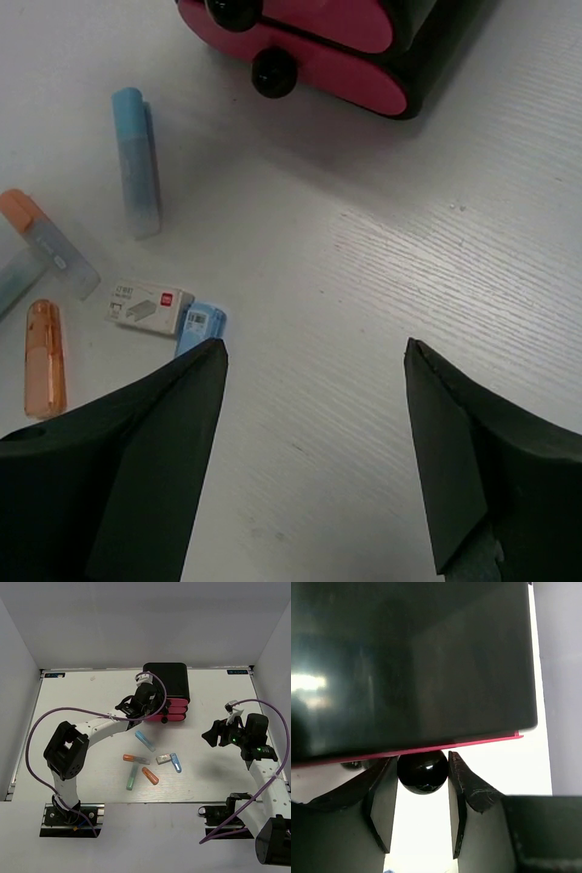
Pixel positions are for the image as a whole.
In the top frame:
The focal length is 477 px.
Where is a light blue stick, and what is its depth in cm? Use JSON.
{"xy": [136, 179], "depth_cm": 34.2}
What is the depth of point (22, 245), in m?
0.38
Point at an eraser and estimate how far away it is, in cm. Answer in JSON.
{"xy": [151, 307], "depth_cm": 31.6}
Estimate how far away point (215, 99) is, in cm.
35.7
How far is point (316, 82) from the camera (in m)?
0.32
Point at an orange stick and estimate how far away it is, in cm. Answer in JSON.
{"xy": [45, 357], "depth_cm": 33.5}
